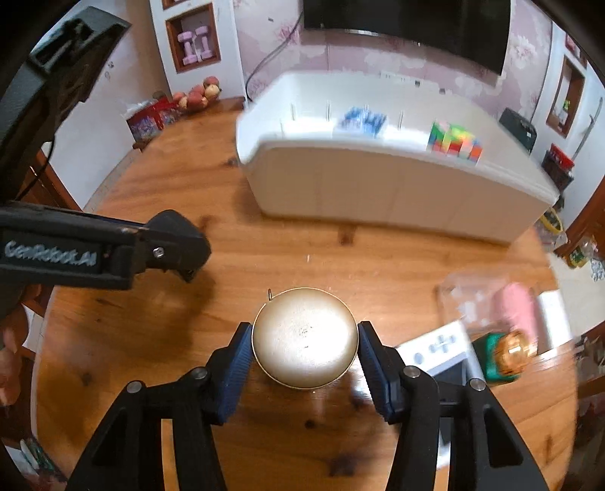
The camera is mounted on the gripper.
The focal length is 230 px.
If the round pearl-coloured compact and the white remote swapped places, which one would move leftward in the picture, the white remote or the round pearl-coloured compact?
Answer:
The white remote.
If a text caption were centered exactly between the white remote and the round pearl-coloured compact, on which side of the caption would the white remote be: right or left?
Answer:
Right.
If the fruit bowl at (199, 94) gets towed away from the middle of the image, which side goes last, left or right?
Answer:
Right.
